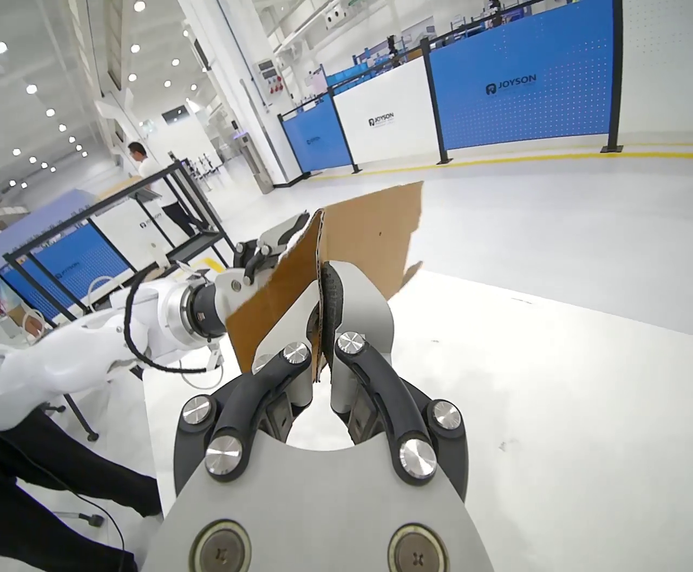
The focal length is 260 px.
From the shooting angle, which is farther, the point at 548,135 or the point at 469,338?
the point at 548,135

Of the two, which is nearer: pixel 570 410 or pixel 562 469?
pixel 562 469

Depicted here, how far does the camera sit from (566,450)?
235 millimetres

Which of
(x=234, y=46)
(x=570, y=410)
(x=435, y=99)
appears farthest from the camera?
(x=234, y=46)

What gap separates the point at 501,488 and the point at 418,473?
0.288m

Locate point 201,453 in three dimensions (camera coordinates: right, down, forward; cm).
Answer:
(-3.2, 4.3, 6.3)

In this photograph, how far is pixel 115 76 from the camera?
12.926 ft

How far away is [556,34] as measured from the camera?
1634 mm

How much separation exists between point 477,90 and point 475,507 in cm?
305.9

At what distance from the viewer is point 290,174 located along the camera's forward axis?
164.94 inches

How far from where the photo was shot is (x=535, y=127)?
2.092 m

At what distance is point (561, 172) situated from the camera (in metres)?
1.814

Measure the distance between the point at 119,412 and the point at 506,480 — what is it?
218.0 centimetres

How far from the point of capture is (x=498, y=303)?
15.88 inches

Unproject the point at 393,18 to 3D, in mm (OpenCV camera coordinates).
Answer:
(873, -3574, 3324)

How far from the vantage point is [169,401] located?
0.528 m

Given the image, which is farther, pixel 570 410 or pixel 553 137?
pixel 553 137

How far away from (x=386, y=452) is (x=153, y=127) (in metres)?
5.937

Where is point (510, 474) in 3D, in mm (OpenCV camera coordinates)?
(180, 195, 242)

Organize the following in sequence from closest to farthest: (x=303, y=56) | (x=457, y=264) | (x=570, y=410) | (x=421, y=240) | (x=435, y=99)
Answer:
(x=570, y=410) → (x=457, y=264) → (x=421, y=240) → (x=435, y=99) → (x=303, y=56)

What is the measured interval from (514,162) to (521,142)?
312 millimetres

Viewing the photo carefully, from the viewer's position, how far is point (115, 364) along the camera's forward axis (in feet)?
0.935

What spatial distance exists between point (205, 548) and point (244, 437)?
0.067 ft
